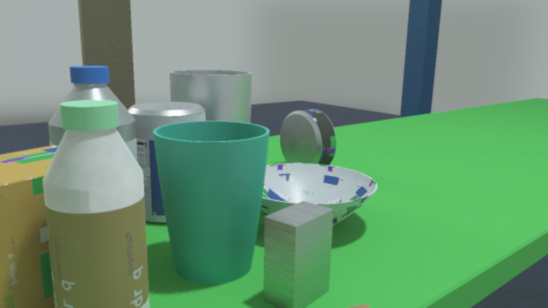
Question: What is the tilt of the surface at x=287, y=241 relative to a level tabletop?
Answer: 90 degrees

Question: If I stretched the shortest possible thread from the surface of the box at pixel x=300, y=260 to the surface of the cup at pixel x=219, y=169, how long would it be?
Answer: 2.6 centimetres

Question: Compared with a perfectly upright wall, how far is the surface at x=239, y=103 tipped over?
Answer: 1 degree

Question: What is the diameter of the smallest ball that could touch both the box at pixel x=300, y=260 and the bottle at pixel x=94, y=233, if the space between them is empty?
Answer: 7.5 centimetres

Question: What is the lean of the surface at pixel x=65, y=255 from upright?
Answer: 0 degrees

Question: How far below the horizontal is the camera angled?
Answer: 13 degrees

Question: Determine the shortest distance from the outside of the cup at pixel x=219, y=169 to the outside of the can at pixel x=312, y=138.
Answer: 22.6 centimetres

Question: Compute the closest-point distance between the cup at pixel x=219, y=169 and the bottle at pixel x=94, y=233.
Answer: 2.8 centimetres

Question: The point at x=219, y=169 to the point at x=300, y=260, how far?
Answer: 7.9 centimetres

